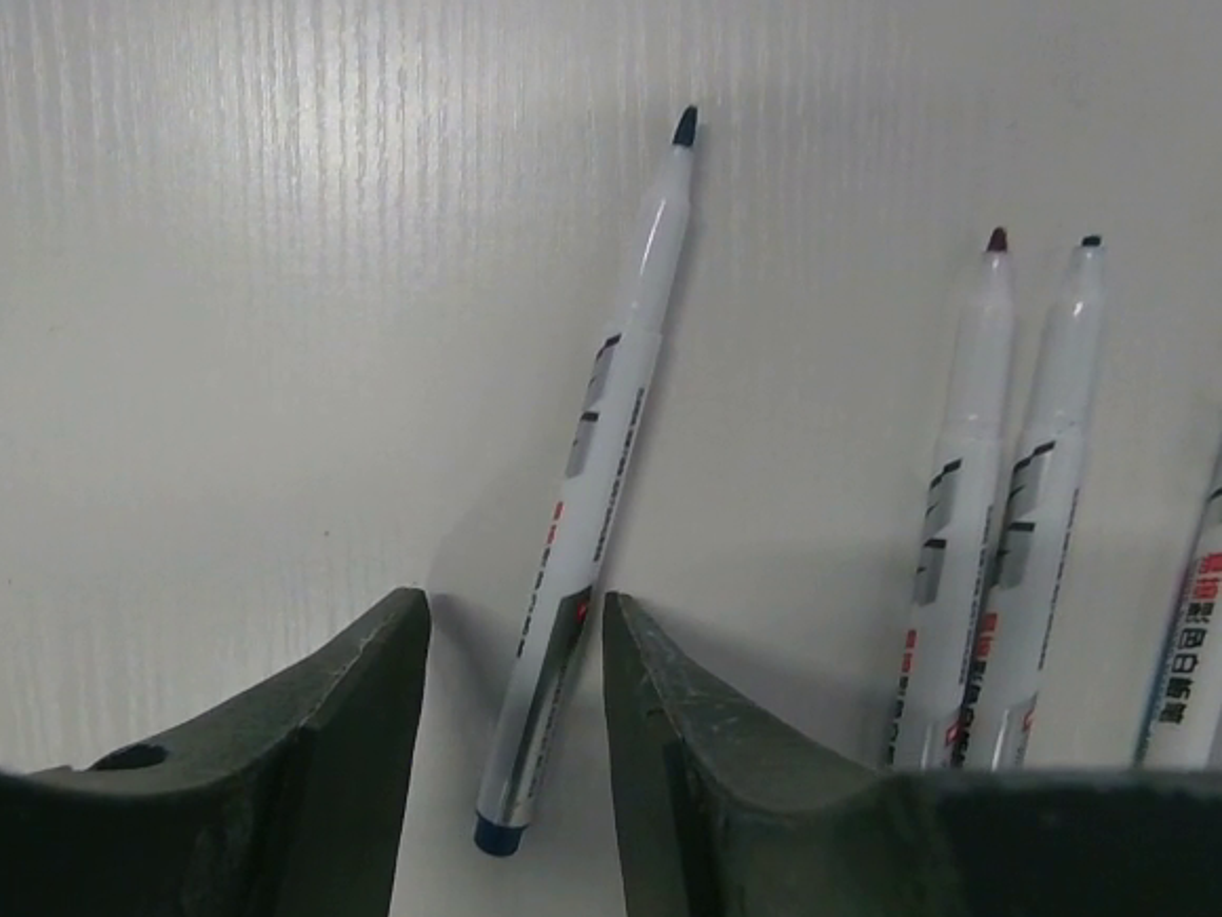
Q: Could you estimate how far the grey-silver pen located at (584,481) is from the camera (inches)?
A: 5.7 inches
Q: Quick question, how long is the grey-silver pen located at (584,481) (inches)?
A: 5.4 inches
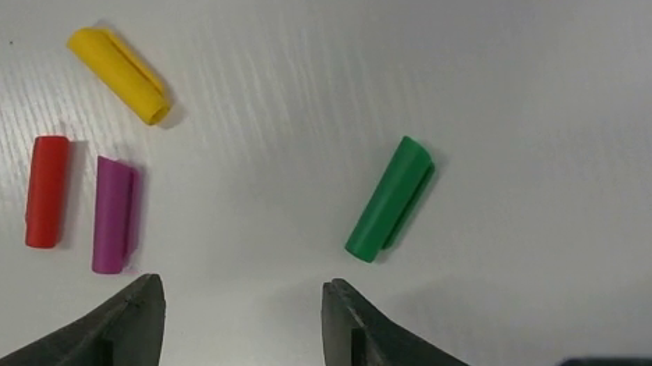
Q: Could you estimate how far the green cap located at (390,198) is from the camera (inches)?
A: 6.9 inches
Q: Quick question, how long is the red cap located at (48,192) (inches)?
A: 1.6 inches
